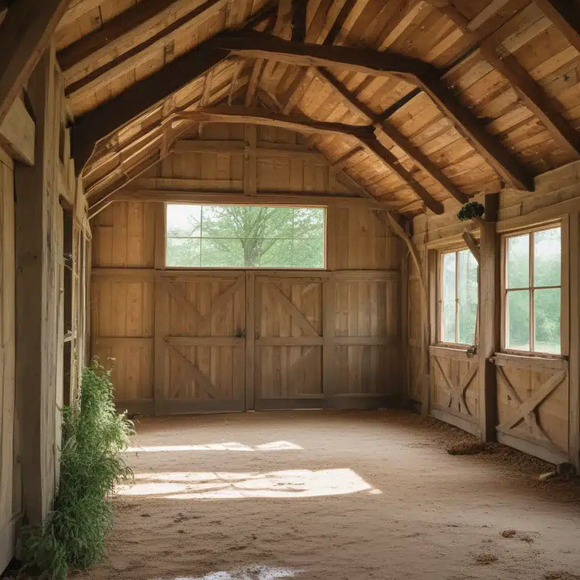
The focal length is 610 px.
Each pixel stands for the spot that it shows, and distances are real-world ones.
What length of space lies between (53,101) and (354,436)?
579 centimetres

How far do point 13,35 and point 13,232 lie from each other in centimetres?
143

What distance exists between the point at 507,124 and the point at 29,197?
4806 mm

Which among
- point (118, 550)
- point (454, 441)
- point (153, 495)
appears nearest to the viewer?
point (118, 550)

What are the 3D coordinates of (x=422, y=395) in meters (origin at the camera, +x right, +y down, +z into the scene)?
(2.06, 1.63, 9.50)

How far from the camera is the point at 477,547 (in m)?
4.10

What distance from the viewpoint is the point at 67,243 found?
5834 mm

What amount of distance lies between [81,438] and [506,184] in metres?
5.23

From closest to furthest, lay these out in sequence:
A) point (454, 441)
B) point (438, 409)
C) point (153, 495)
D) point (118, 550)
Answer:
point (118, 550) < point (153, 495) < point (454, 441) < point (438, 409)

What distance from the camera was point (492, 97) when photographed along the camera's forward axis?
6145 millimetres

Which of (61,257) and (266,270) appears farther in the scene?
(266,270)

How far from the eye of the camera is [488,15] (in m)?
5.18

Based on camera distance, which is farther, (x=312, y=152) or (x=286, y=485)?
(x=312, y=152)

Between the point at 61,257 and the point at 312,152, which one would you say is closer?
the point at 61,257

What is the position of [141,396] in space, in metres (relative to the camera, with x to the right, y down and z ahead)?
(-2.34, 1.69, 9.65)

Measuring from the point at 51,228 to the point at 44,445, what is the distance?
1.34 meters

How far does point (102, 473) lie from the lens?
4.45m

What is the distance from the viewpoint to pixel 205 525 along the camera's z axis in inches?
180

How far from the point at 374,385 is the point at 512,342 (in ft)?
11.6

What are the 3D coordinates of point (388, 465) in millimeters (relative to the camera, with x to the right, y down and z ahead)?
(1052, 1872, 6544)

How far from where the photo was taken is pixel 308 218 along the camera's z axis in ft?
33.9

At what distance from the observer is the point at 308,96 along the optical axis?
8.63 m

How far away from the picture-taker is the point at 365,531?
14.5ft
